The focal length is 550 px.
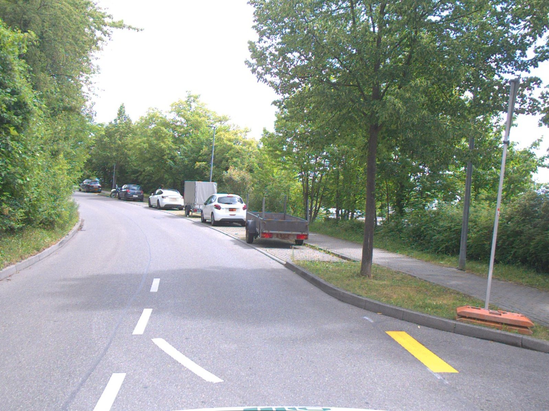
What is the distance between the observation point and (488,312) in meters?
6.87

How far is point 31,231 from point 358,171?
13718 mm

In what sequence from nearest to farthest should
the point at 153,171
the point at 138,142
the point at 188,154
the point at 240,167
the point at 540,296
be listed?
the point at 540,296, the point at 240,167, the point at 188,154, the point at 138,142, the point at 153,171

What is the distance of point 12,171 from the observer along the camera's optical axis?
1116cm

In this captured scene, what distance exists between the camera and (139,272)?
1139cm

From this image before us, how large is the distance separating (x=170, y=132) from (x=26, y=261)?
136 feet

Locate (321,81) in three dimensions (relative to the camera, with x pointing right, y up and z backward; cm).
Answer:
(86, 218, -1018)

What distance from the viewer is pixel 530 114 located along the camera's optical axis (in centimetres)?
992

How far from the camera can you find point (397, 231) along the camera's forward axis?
18.4 metres

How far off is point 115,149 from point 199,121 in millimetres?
12251

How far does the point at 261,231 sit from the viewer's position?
17.0 metres

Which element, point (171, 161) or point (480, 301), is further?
point (171, 161)

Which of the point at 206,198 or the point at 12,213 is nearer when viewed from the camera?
the point at 12,213

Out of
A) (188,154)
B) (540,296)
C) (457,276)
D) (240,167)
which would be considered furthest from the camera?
(188,154)

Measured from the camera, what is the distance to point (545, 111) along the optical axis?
32.0 feet

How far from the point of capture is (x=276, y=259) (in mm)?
14086

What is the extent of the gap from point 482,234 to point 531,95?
454cm

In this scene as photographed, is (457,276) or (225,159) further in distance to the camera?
(225,159)

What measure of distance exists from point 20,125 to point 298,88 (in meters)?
5.85

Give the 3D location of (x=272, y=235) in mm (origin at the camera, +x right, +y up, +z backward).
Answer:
(-49, -870, -17041)

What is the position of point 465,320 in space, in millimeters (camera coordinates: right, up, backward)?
(2353, -1348, -6902)

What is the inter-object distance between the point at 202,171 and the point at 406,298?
133 ft

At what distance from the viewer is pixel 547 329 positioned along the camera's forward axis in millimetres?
6872
